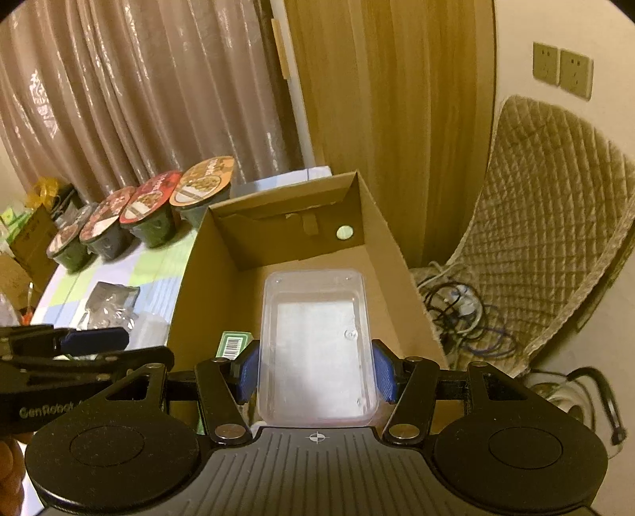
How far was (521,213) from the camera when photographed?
53.9 centimetres

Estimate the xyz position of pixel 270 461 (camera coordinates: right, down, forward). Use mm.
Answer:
(-9, 36, 49)

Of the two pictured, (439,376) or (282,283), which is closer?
(439,376)

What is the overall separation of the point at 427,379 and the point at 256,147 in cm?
156.0

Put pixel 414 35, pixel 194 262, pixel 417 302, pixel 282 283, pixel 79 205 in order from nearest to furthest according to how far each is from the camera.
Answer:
pixel 282 283
pixel 417 302
pixel 194 262
pixel 414 35
pixel 79 205

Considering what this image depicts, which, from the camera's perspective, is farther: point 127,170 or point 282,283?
point 127,170

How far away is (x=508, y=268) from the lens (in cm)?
61.1

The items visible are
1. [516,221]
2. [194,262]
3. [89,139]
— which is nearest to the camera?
[194,262]

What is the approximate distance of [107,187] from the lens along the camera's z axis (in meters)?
1.333

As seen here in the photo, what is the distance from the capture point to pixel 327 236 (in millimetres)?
437

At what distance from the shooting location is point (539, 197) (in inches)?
18.52

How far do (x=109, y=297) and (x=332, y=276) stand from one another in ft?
1.470

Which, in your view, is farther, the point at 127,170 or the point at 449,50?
the point at 127,170

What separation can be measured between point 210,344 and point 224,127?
134.9 centimetres

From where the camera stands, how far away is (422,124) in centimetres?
62.7

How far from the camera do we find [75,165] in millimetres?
1206

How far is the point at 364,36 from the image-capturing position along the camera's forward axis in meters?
0.467

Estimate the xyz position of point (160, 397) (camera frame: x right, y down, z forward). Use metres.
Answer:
(-0.040, 0.031, 0.064)

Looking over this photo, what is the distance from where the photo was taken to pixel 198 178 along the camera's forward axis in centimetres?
56.0

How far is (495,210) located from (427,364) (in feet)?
2.321

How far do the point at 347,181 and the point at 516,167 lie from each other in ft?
1.473

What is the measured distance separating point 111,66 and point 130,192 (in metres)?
1.013

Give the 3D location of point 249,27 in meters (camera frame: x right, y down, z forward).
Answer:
(-0.301, -1.106, 0.963)
